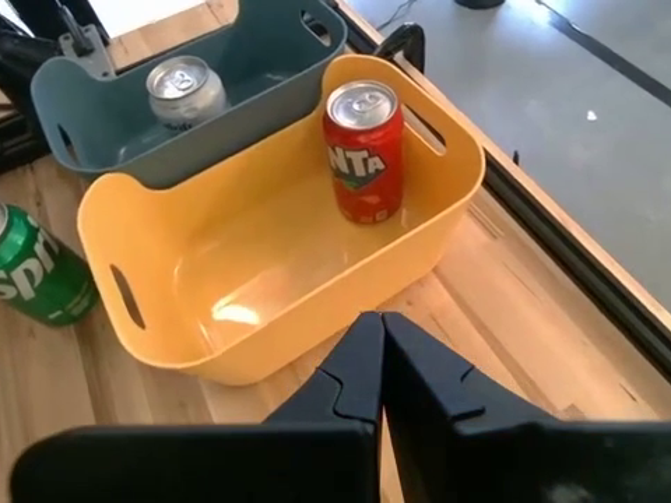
closer one (point <471, 140>, point <323, 257>): Point <471, 140>
distance from camera to point <368, 250>: 0.43 metres
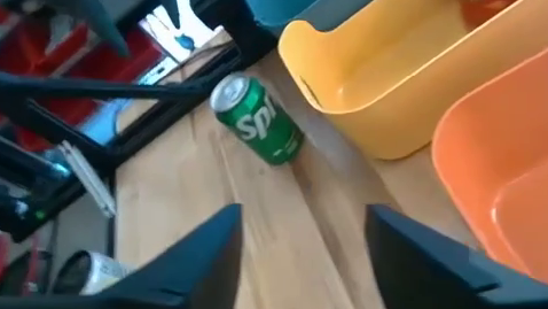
closer one (point <23, 98>, point <118, 138>): Point <23, 98>
distance from camera to point <46, 307>: 0.03 metres
